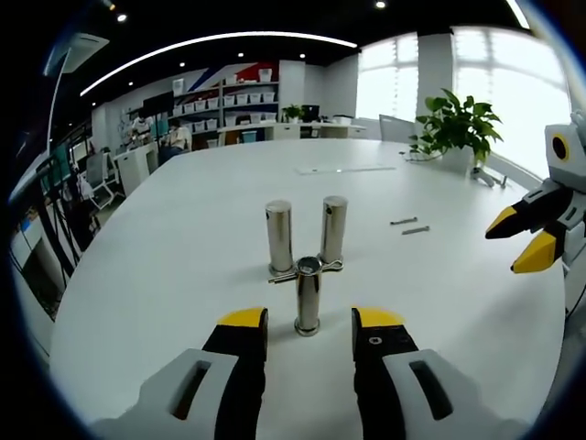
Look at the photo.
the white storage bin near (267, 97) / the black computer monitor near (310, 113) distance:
1819 millimetres
